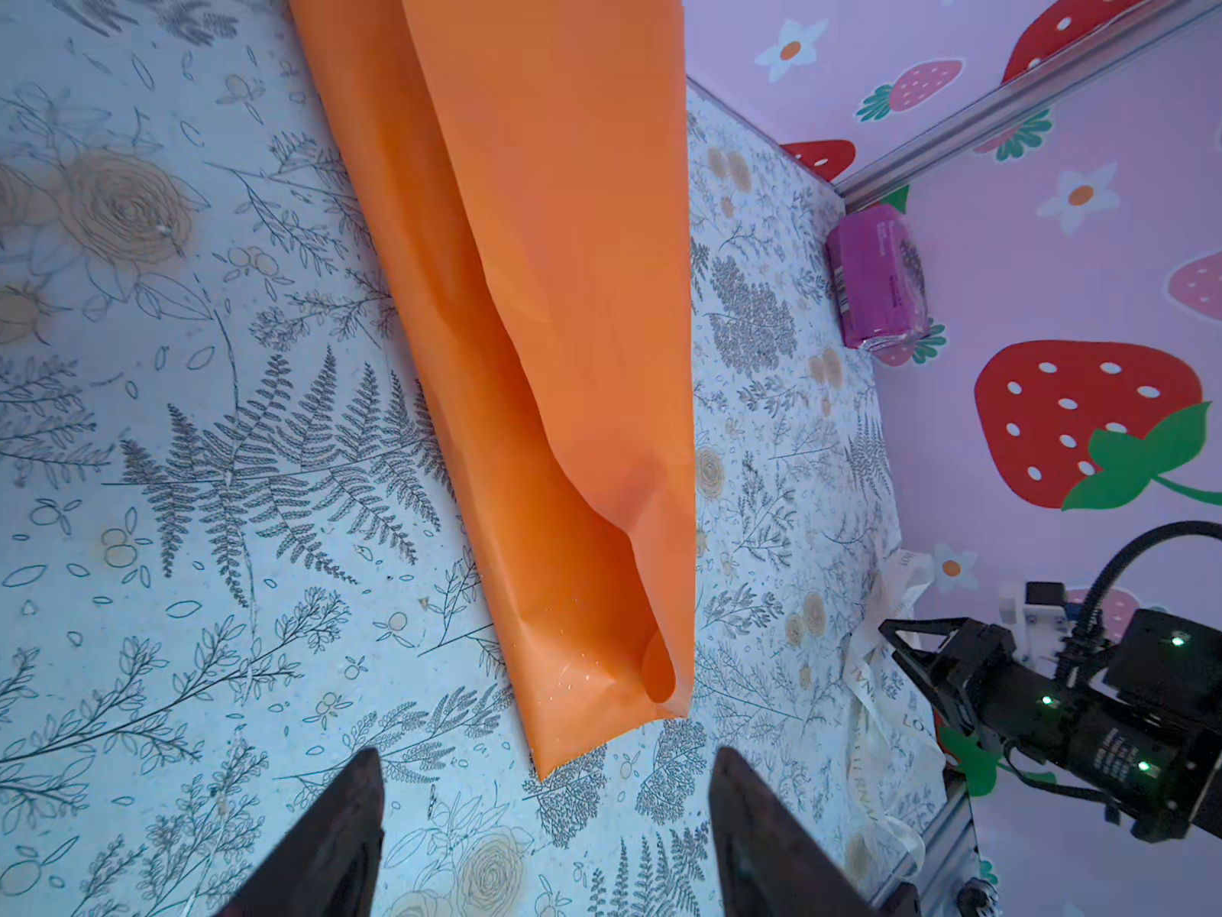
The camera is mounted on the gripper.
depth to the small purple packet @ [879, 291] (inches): 21.9
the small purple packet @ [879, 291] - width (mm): 103
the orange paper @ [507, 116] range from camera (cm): 24.0
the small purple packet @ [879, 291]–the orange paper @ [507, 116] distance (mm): 495
